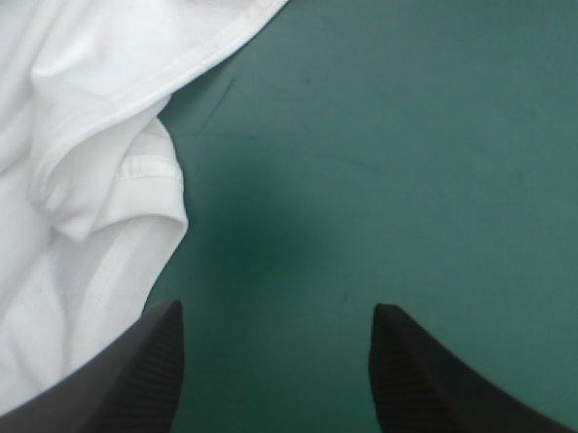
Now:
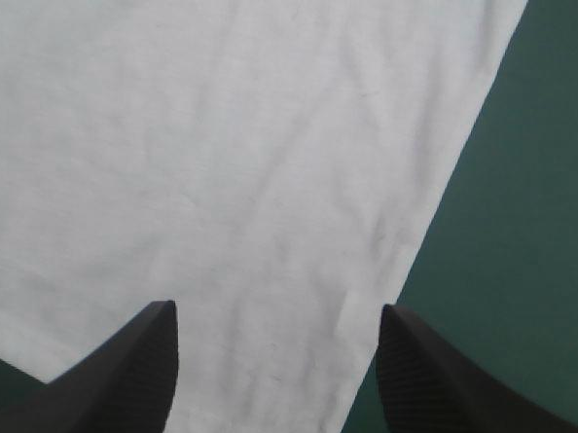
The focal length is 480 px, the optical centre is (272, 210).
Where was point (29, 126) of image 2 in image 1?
out of view
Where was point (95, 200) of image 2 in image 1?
out of view
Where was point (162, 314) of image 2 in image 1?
on the gripper
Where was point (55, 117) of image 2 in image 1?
out of view
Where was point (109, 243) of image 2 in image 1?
out of view
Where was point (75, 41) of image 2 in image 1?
out of view
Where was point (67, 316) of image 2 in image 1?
out of view
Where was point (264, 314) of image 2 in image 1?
hidden
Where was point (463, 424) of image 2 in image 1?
on the gripper
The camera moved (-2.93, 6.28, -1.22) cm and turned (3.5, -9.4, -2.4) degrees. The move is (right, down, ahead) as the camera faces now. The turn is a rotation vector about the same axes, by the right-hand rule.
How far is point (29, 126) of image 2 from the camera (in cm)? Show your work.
Same point in image 1: out of view, so can't triangulate
Depth ≈ 24.9 cm
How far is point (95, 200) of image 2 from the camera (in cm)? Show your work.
Same point in image 1: out of view, so can't triangulate
Depth ≈ 24.7 cm
